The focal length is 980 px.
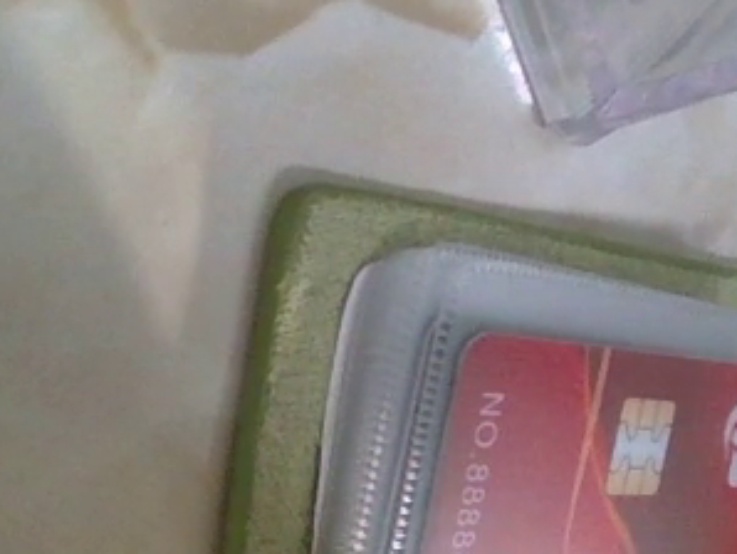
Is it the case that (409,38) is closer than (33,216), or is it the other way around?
(33,216)

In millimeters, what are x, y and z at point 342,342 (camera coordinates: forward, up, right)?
(83, -6, -2)

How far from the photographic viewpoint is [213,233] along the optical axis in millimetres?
77

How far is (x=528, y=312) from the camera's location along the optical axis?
0.094 meters

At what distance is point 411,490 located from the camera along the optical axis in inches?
3.43

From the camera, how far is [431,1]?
3.49 inches

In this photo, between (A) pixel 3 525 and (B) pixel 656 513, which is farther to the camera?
(B) pixel 656 513

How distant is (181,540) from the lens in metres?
0.080

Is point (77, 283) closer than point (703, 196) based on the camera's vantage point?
Yes

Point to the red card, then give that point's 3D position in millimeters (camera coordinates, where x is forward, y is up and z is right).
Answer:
[612, 505], at (103, -25, 26)

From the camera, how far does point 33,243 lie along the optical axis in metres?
0.068

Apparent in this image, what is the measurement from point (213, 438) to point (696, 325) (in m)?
0.059

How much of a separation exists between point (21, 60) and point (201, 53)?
0.014 metres

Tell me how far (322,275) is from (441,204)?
0.017 metres

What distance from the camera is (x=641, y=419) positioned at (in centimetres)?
10.4

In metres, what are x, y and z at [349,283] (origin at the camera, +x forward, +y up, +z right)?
(0.084, -0.001, -0.002)

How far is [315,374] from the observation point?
8.2 cm

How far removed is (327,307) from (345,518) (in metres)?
0.019
